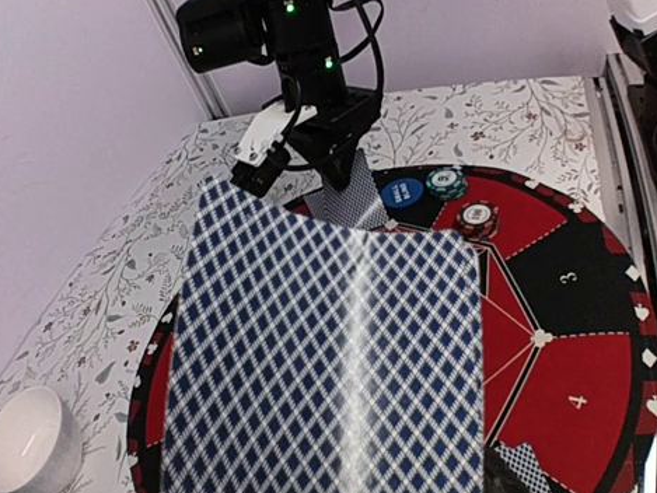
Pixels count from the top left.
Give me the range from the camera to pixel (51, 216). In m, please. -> about 0.632 m
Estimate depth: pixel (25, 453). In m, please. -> about 0.388 m
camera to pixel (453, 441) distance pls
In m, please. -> about 0.077 m
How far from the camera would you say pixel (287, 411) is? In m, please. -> about 0.077 m
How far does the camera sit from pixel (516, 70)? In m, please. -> about 0.677 m
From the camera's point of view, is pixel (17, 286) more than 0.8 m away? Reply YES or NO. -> NO
